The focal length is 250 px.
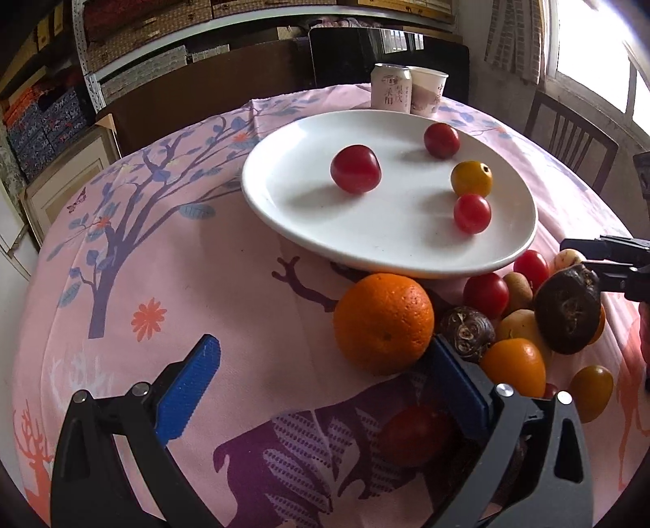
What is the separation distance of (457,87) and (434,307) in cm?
152.7

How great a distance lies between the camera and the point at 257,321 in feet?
0.466

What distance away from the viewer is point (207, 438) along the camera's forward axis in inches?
3.95

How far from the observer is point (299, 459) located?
9.5cm

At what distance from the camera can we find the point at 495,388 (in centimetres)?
6.3

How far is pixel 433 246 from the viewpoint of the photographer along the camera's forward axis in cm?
16.0

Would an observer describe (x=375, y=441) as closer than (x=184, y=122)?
Yes

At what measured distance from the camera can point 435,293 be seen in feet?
0.477

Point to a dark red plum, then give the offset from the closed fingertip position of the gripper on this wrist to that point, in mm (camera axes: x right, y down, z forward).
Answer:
[355,168], offset (25, -108, 43)

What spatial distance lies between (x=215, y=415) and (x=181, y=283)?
98 mm

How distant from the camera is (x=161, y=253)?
7.18 inches

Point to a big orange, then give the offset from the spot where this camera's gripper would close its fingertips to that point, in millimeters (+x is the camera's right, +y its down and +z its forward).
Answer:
[384,322], offset (25, -13, -34)

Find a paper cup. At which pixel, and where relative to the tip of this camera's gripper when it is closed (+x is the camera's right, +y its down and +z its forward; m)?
(428, 91), offset (0.171, -0.316, 0.170)

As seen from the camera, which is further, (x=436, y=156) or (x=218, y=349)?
(x=436, y=156)

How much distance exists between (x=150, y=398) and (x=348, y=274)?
12.8 centimetres

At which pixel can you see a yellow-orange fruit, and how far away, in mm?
(471,178), 171 mm

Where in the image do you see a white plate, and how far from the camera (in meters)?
(386, 240), 0.166 meters

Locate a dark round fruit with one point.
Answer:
[566,308]

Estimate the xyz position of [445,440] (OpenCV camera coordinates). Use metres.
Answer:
(0.053, 0.073, 0.077)

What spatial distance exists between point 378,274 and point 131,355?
0.167 meters

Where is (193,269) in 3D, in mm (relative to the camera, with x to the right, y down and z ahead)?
(-95, 1, 169)

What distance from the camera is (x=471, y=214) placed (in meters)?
0.149

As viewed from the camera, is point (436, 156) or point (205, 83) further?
point (205, 83)
